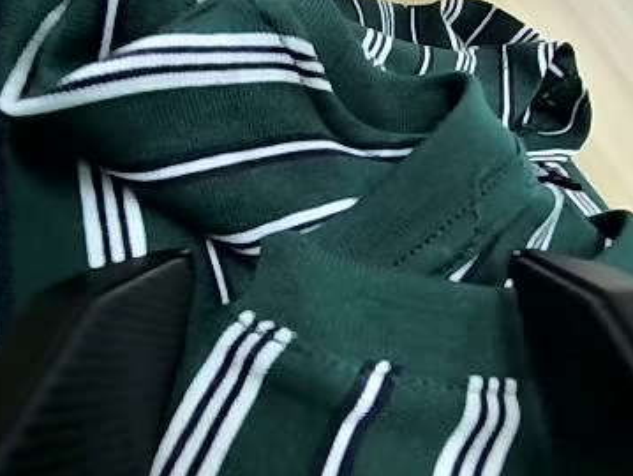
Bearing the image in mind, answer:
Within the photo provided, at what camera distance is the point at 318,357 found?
0.103 m

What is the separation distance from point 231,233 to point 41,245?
0.112ft

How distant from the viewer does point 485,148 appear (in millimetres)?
135

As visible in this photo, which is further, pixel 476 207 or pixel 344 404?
pixel 476 207

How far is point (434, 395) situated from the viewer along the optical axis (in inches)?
4.28

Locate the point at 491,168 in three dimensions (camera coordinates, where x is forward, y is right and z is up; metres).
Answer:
(0.135, 0.045, 0.018)

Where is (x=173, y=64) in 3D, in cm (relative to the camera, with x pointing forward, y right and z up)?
(10.3, -2.7, 3.3)

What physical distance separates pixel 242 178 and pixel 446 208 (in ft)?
0.170

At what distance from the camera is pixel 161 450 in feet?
0.291

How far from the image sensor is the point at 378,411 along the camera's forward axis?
0.338ft

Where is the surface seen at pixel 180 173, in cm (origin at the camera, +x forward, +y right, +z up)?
(10.9, -2.7, 1.3)

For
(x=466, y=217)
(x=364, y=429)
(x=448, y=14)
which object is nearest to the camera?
(x=364, y=429)

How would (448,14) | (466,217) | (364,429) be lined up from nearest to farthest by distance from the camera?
(364,429) < (466,217) < (448,14)

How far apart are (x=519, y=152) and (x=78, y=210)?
10.7 cm

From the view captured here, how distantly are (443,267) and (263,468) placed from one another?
0.209 feet

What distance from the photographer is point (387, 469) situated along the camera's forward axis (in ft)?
0.324

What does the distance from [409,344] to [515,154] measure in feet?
0.204

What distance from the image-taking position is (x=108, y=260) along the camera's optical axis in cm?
10.1

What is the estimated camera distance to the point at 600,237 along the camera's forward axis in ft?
0.535

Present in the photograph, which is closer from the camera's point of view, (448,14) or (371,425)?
(371,425)

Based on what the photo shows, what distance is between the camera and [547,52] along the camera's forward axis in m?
0.211

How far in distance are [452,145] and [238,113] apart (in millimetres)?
55

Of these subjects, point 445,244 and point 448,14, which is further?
point 448,14
